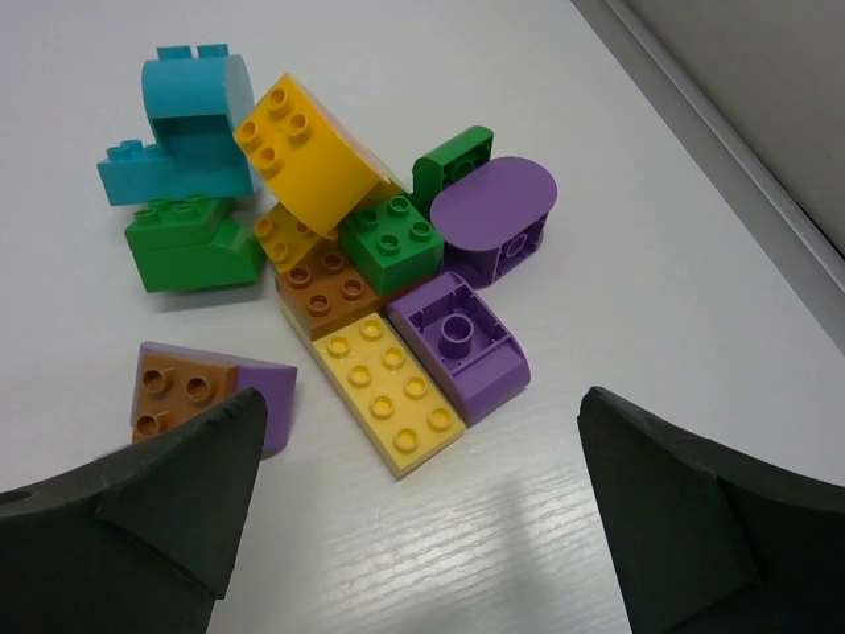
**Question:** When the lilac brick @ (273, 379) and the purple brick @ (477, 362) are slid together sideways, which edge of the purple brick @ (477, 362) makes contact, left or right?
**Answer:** left

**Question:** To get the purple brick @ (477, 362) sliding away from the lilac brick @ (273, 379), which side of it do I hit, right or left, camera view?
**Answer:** left

